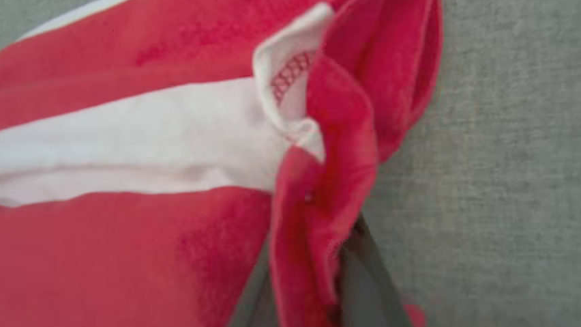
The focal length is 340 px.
Has the spot at column 447, row 160 got more than 4 cm of space between it and the camera?
Answer:
Yep.
Has the spot at column 412, row 300 got more than 3.7 cm of space between it and the camera?
Answer:
Yep.
Has the spot at column 453, row 316 got more than 4 cm of space between it and the camera?
Answer:
Yep.
